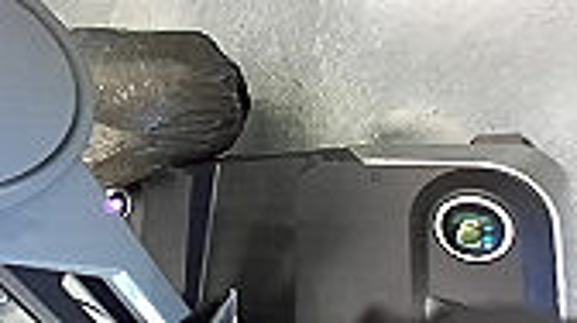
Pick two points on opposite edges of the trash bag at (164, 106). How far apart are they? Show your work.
Physical size ≈ 19.3 cm
Edges: (158, 33), (169, 166)
Apparent size = sqrt((169 - 158)^2 + (166 - 33)^2) = 133 px
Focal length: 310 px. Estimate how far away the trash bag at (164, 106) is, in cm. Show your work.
Distance from the camera = focal length * physical size / apparent size = 310 * 19.3 / 133 = 45.0 cm
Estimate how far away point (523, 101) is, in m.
0.45
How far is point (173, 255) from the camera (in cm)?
47.0
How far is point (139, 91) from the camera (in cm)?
40.6
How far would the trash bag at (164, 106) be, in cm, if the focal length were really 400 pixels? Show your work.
Distance from the camera = focal length * physical size / apparent size = 400 * 19.3 / 133 = 58.0 cm
